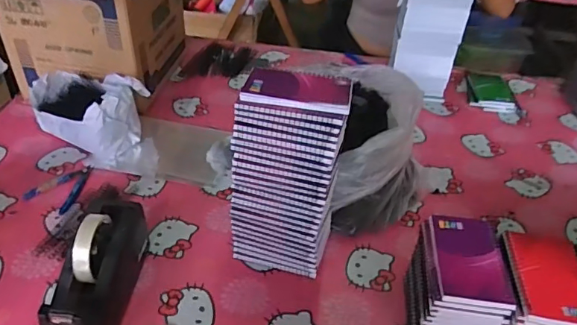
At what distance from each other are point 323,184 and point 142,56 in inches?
23.11

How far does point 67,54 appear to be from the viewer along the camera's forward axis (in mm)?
988

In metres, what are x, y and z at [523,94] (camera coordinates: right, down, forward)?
(0.601, -0.174, 1.216)

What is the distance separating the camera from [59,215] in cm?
79.5

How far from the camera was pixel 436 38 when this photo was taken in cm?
108.1

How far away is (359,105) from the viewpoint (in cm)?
85.5

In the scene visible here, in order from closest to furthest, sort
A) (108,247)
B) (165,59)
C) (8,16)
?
(108,247) < (8,16) < (165,59)

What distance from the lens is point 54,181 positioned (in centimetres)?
85.1

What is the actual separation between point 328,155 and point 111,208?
33.1cm

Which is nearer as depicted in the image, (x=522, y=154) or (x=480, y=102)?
(x=522, y=154)

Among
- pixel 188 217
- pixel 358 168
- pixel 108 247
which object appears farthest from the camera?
pixel 188 217

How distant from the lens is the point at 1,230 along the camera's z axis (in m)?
0.77

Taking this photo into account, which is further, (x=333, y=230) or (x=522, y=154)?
(x=522, y=154)

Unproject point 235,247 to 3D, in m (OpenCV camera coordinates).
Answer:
(-0.081, 0.132, 0.734)

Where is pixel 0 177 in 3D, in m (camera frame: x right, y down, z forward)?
(-0.534, 0.027, 0.882)

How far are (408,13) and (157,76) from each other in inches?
22.81

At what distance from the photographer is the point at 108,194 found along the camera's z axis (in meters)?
0.83

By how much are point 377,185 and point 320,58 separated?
664 millimetres

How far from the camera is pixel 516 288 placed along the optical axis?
56.1 centimetres

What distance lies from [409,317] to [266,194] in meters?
0.27

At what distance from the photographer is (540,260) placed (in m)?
0.59

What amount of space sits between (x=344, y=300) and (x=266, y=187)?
20.4cm

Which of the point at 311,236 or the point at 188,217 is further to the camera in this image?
the point at 188,217
